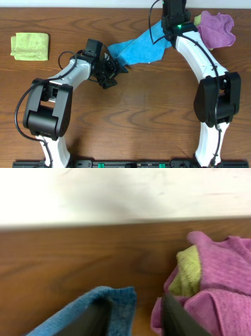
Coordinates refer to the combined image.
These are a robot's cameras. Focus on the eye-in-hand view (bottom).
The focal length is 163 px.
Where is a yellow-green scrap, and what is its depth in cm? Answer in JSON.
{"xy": [189, 273], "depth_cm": 23.4}
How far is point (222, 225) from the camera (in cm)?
39.4
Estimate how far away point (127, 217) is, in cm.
34.5
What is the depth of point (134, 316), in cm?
25.5
